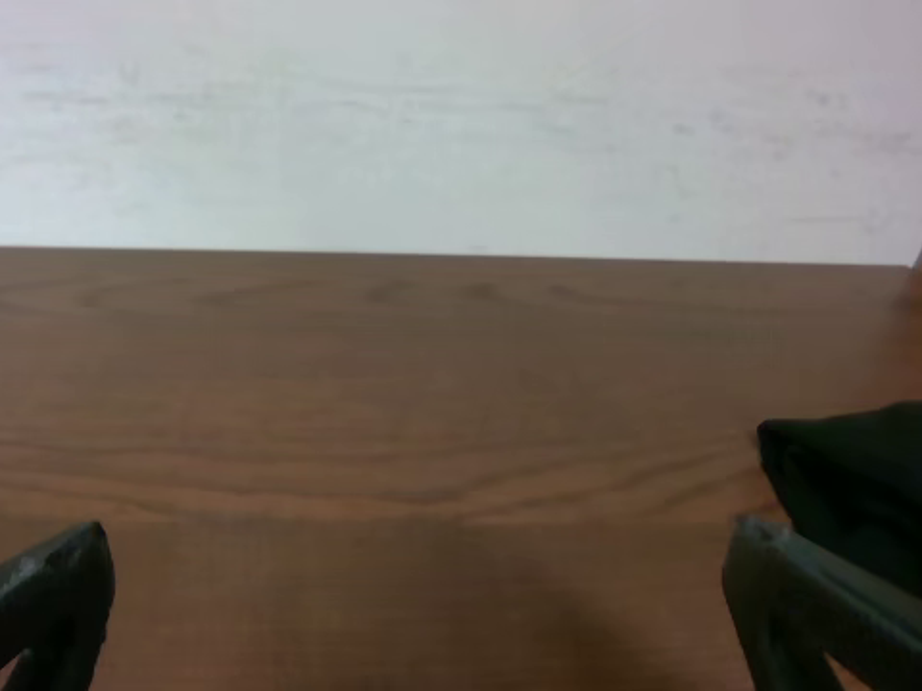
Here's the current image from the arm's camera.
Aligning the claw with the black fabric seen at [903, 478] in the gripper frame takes 220 millimetres right and 100 millimetres down.
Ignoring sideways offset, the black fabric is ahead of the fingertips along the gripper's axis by 158 millimetres.
